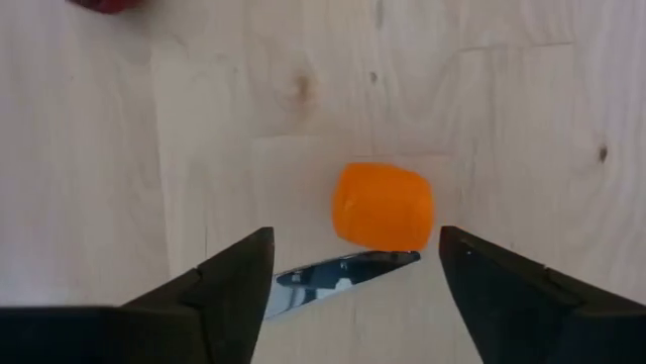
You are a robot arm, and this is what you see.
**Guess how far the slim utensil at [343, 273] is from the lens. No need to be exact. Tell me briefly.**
It's about 16 centimeters away.

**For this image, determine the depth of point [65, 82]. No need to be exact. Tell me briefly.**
16 centimeters or so.

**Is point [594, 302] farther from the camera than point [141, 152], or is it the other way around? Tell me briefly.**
Point [141, 152] is the farther one.

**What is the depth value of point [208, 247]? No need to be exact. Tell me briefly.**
The depth is 16 centimeters.

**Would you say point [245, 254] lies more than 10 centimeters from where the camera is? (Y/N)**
N

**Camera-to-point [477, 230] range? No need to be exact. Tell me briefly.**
Close to 14 centimeters.

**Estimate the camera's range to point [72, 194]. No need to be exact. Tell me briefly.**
About 17 centimeters from the camera.

